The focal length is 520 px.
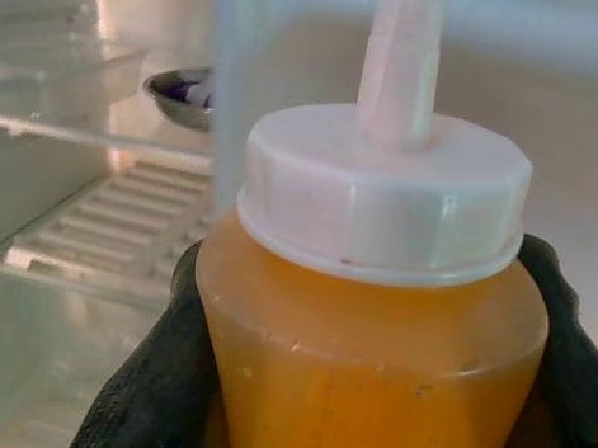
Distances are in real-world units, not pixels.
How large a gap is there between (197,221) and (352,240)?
599 mm

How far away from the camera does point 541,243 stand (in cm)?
7.6

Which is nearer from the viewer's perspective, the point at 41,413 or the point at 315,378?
the point at 315,378

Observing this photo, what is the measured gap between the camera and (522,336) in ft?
0.195

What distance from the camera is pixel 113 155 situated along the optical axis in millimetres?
748

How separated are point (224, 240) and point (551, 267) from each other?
0.046 metres

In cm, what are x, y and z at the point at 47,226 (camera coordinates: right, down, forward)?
(-29.2, 0.3, 60.8)

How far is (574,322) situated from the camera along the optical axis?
0.064m

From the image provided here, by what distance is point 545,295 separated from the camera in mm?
68

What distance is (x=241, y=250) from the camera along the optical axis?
6.5 centimetres

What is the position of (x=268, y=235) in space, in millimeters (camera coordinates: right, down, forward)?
(-4, 1, 61)

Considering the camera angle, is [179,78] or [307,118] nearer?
[307,118]

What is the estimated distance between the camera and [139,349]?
0.205 ft

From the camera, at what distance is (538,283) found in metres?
0.070

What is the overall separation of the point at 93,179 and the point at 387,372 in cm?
73.4

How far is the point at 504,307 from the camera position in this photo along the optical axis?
62 millimetres

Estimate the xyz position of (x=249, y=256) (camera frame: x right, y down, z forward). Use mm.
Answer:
(-6, 4, 64)

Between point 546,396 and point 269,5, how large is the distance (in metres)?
0.110

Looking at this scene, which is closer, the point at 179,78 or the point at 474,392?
the point at 474,392

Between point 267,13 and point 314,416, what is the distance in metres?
0.107
